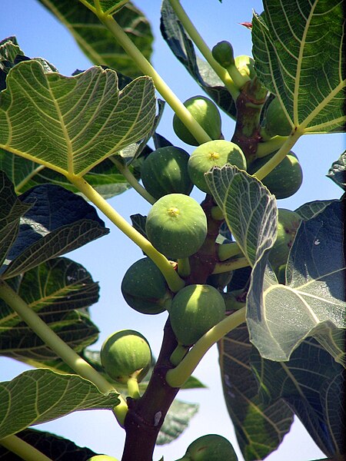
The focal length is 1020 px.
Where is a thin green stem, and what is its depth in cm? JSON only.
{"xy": [155, 77], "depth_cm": 69.3}
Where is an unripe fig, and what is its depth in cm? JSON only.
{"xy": [176, 226], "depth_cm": 63.3}
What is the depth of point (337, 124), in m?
0.693
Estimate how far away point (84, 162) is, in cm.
67.3
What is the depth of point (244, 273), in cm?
75.1
